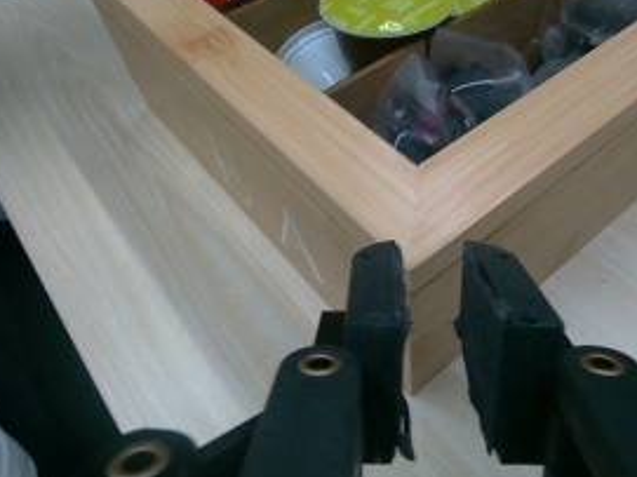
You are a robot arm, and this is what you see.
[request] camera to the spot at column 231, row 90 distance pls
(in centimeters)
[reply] 16.6cm.
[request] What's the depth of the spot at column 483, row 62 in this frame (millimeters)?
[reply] 193mm.
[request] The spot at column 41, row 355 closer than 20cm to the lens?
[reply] No.
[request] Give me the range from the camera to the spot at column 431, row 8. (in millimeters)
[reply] 191mm.
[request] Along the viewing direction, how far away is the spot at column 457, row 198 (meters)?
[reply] 0.126m.
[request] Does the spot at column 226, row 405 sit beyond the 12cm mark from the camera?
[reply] Yes.
